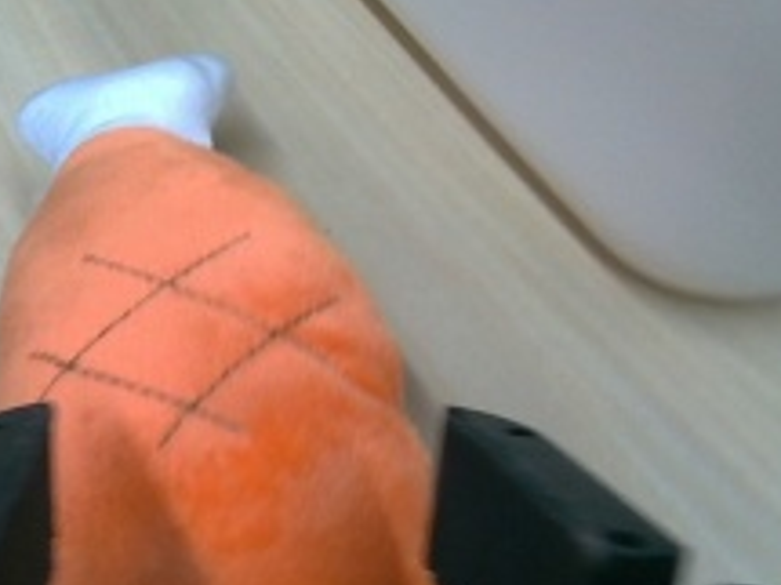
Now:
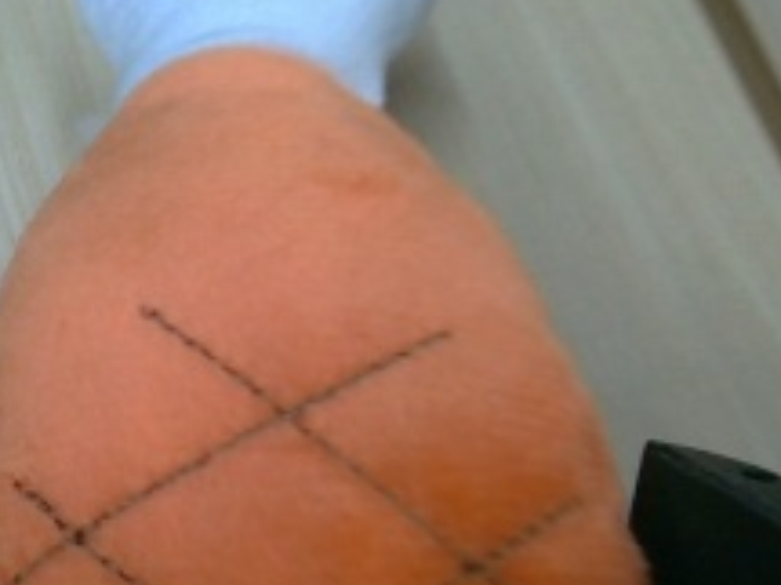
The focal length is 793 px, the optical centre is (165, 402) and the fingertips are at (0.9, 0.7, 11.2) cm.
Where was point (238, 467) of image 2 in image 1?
[145, 312]
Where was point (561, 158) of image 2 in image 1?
[346, 163]
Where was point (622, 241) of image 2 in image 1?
[395, 204]
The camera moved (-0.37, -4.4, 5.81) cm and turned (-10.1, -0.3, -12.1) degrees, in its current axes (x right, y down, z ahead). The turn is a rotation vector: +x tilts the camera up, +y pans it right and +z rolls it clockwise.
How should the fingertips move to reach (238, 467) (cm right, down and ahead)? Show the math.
In image 1: (145, 312)
Lens distortion: small
Corrected for the turn = (145, 312) rotated by (10.1, 0.3, 12.1) degrees = (184, 165)
Disparity in y = 165 - 467 = -302 px
Pixels from centre = 165 - 402 = -237 px
Depth = (focal length × move down - pixels from centre × move ahead) / disparity = (793 × (-4.4) - (-237) × 5.81) / (-302) = (-3489.2 - (-1376.97)) / (-302) = -2112.23 / (-302) = 7.0 cm
Right of the camera = (x - centre x) × depth / focal length = (238 - 165) × 7.0 / 793 = 0.6 cm
Down from the camera = (y - centre y) × depth / focal length = (467 - 402) × 7.0 / 793 = 0.6 cm
Offset = (right, down, depth) - fingertips = (0.6, 0.6, 7.0) - (0.9, 0.7, 11.2) = (-0.3, -0.1, -4.2) cm
If I closed now, would that point be between the fingertips? maybe
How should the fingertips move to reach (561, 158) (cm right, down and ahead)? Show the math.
In image 1: (346, 163)
Lens distortion: small
Corrected for the turn = (346, 163) rotated by (10.1, 0.3, 12.1) degrees = (428, 49)
Disparity in x = 428 - 561 = -133 px
Pixels from centre = 428 - 165 = 263 px
Depth = (focal length × move right - pixels from centre × move ahead) / disparity = (793 × (-0.37) - 263 × 5.81) / (-133) = (-293.41 - 1528.03) / (-133) = -1821.44 / (-133) = 13.7 cm
Right of the camera = (x - centre x) × depth / focal length = (561 - 165) × 13.7 / 793 = 6.8 cm
Down from the camera = (y - centre y) × depth / focal length = (158 - 402) × 13.7 / 793 = -4.2 cm
Offset = (right, down, depth) - fingertips = (6.8, -4.2, 13.7) - (0.9, 0.7, 11.2) = (5.9, -4.9, 2.5) cm
If I closed now, would that point be between the fingertips? no
